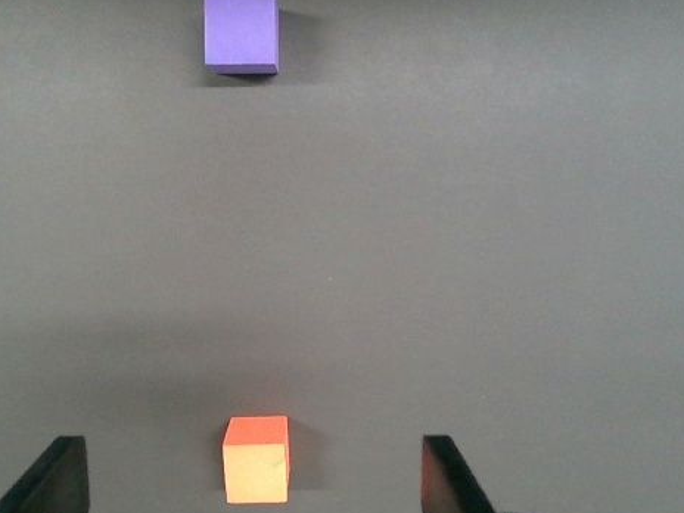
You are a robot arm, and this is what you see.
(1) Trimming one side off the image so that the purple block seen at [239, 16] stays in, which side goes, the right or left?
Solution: right
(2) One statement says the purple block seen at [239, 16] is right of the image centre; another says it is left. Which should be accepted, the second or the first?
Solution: the second
